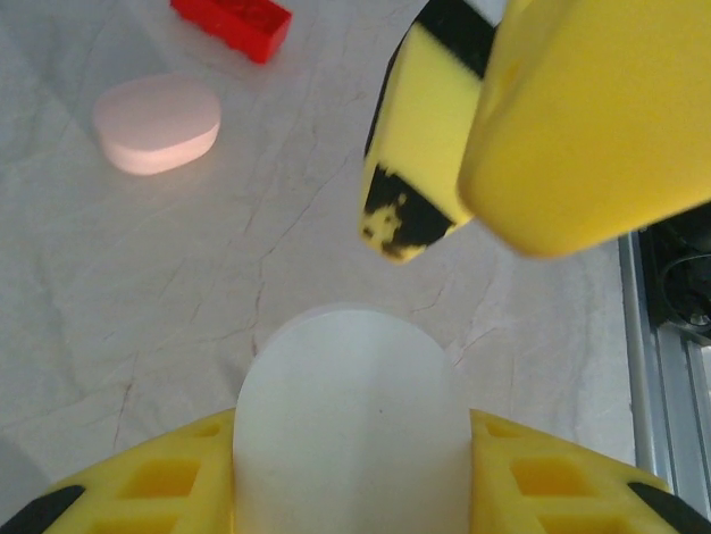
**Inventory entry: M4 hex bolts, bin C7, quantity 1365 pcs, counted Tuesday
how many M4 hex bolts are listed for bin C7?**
Bin C7 is listed with 1365 pcs of M4 hex bolts.

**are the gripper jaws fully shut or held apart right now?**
They're held apart, with a rounded white object between them.

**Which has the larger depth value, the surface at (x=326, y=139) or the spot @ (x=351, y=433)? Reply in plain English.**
The surface at (x=326, y=139) is further.

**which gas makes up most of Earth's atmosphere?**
Nitrogen

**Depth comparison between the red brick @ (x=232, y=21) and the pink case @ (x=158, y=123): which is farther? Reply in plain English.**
The red brick is the more distant one.

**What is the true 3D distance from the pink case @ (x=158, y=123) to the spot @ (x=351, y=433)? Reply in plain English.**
7.4 inches or so.

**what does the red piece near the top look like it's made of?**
Shiny plastic, it seems

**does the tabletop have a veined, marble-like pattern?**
Yes, it does

